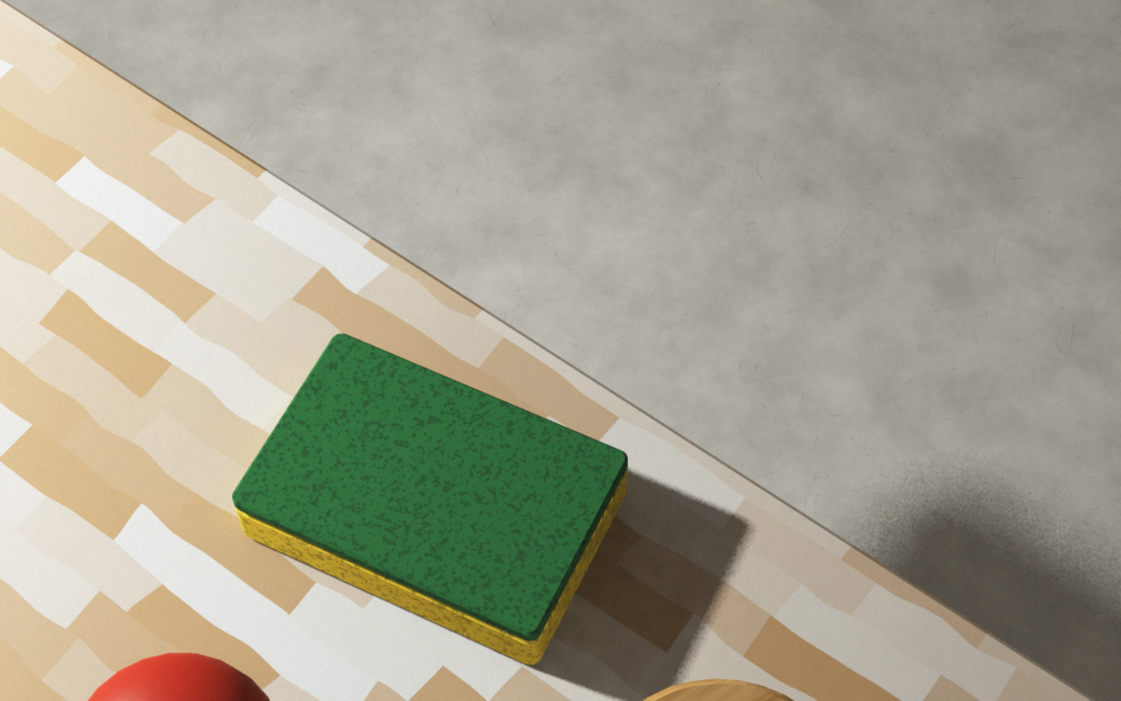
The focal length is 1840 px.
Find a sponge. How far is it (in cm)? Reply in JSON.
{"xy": [433, 496], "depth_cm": 57.1}
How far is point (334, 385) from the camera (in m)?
0.59
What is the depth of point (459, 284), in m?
1.51
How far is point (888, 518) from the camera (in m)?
1.40
